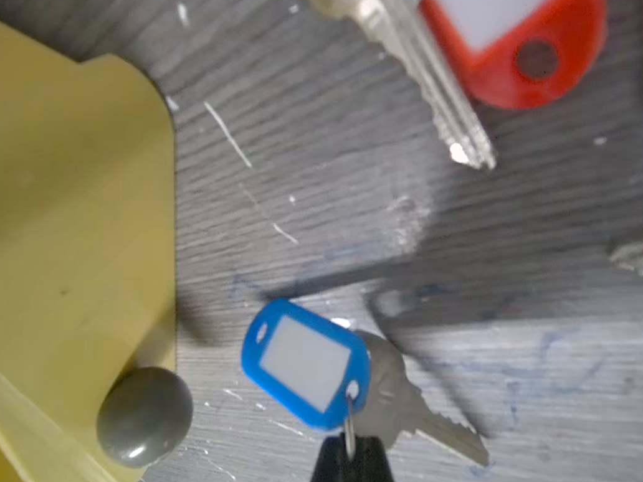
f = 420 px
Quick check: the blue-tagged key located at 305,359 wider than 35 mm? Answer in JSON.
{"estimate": false}
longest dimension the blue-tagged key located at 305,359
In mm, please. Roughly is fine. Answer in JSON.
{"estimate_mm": 36}
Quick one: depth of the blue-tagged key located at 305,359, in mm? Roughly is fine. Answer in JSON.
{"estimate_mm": 105}
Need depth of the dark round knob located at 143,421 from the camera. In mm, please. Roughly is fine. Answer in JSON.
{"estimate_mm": 131}
